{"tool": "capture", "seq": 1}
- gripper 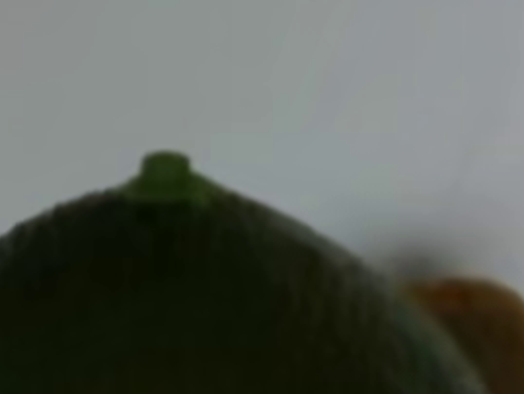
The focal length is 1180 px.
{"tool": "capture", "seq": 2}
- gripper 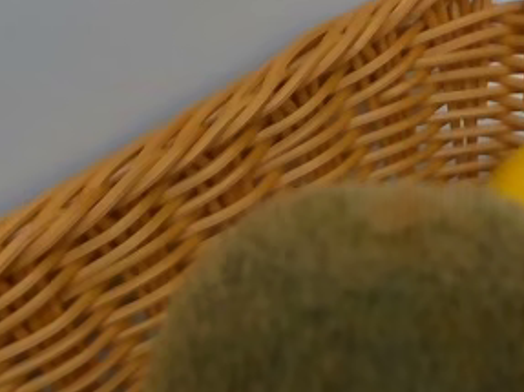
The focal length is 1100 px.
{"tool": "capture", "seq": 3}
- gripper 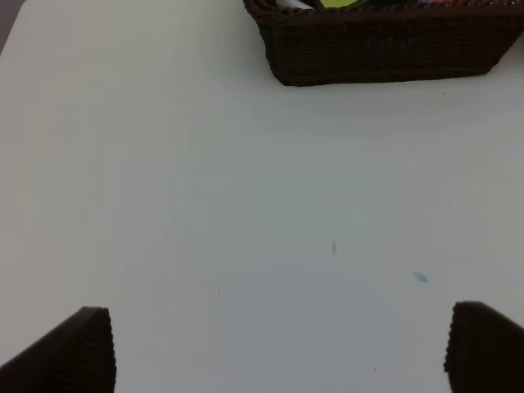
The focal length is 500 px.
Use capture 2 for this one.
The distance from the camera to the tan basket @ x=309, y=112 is 0.30m.
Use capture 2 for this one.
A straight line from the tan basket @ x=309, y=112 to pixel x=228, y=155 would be 0.03m long.
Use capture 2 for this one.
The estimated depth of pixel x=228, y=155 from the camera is 0.28m.
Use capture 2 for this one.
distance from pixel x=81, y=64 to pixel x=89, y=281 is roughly 0.05m
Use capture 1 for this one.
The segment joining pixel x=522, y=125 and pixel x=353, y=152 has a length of 0.04m.
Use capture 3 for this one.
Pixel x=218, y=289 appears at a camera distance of 0.41m.
